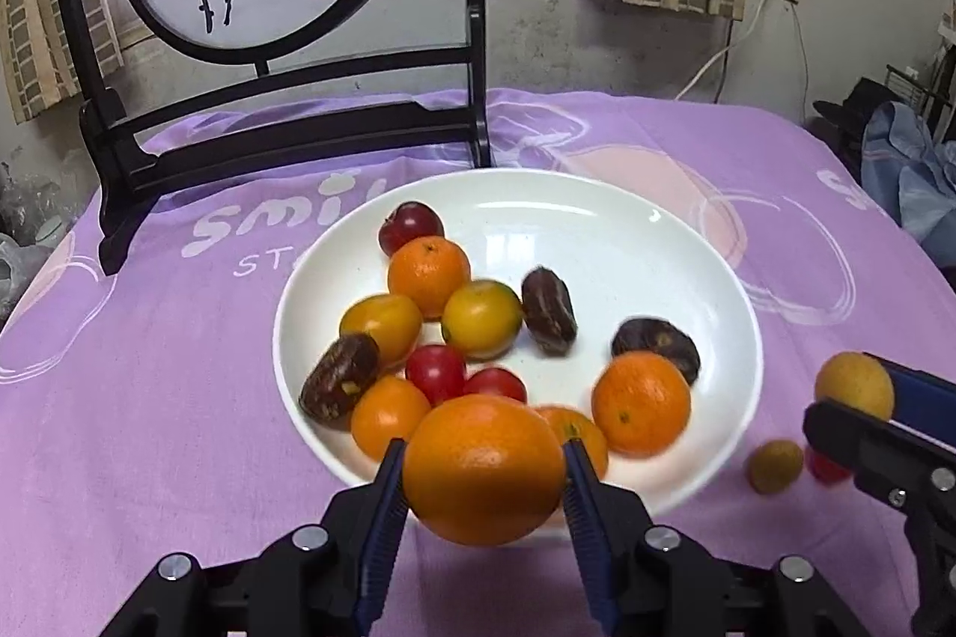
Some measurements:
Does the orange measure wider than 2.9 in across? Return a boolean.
False
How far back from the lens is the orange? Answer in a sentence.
It's roughly 3.7 in from the lens.
